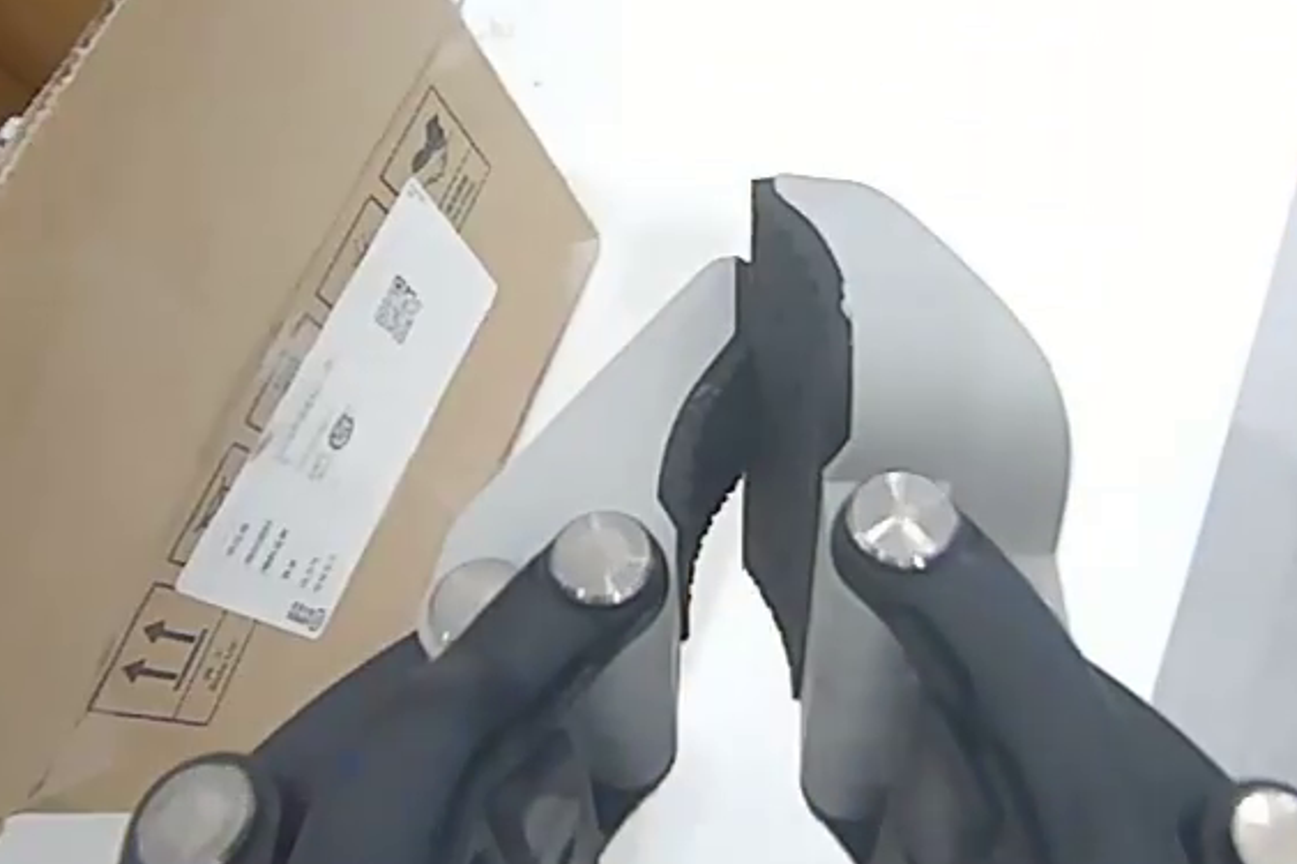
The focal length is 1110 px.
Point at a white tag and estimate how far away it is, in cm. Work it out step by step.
Location: (309, 498)
Opposite edges: (246, 613), (447, 221)
Size in pixels = √((447 − 246)² + (613 − 221)²) = 441 px
Actual size ≈ 12.3 cm
Depth = focal length × actual size ÷ size in pixels = 1110 × 12.3 ÷ 441 = 31.0 cm
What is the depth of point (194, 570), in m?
0.27
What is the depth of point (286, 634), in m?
0.32
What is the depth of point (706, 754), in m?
0.38
